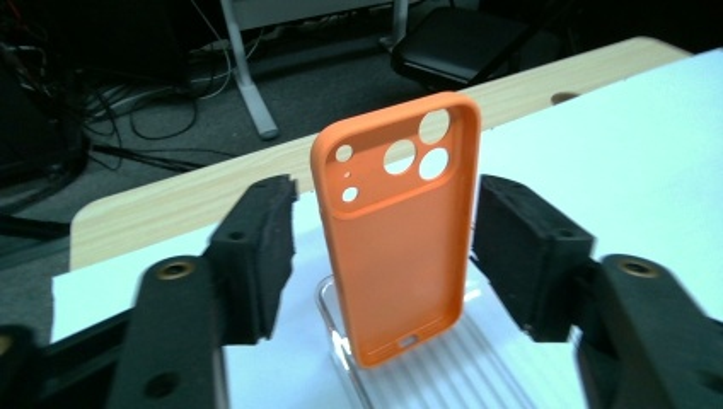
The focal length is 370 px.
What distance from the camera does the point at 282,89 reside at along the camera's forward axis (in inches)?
62.16

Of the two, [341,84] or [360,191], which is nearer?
[360,191]

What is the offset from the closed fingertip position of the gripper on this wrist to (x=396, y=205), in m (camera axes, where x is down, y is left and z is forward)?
(-0.002, -0.006, 0.061)

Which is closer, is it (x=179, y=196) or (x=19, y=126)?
(x=179, y=196)

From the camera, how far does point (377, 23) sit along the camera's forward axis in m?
2.014

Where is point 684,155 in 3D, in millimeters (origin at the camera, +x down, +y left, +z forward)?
(-47, -313, 355)

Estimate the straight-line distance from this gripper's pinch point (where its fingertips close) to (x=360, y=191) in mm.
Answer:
52

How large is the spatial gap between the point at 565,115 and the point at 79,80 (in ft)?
5.903

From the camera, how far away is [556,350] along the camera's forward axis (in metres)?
0.232

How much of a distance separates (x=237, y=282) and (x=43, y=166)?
147.4 cm

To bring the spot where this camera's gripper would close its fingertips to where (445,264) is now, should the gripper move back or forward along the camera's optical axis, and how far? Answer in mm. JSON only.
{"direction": "forward", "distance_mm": 98}

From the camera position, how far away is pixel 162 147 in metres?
1.343

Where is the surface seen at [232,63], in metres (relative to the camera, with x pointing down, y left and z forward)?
(-0.638, 0.581, 1.667)

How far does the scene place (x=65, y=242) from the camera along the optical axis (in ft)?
3.596

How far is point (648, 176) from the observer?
33.7 centimetres

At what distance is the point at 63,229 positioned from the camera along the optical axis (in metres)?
1.084

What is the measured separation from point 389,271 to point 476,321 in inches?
3.56

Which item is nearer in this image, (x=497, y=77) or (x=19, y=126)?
(x=497, y=77)

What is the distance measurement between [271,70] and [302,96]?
10.29 inches

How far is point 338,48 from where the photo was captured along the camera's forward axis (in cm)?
181.8

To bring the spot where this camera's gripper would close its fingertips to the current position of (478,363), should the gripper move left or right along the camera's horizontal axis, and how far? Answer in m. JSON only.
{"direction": "right", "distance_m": 0.062}

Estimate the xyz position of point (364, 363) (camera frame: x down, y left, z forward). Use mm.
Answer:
(94, -2, 218)

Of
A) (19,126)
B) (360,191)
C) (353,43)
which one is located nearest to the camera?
(360,191)

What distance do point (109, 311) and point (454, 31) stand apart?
1.005m

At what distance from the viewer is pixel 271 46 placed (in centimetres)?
182.9

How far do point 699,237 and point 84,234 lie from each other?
50.7 centimetres

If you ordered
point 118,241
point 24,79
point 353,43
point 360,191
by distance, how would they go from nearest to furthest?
point 360,191, point 118,241, point 24,79, point 353,43
